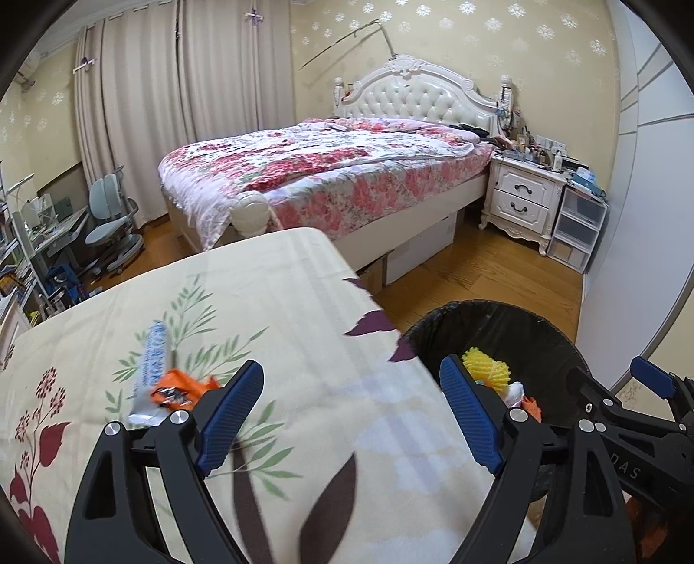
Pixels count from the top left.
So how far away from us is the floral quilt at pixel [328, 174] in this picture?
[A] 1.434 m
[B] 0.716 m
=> B
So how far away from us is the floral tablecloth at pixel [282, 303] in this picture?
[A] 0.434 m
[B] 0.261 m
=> B
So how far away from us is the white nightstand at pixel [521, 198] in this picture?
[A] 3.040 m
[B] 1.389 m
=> B
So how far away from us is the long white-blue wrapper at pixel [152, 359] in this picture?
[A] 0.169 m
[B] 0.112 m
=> A
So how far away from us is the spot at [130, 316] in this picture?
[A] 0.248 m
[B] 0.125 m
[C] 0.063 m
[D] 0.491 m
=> A
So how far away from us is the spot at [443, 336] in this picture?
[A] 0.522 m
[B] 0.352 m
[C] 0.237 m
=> B
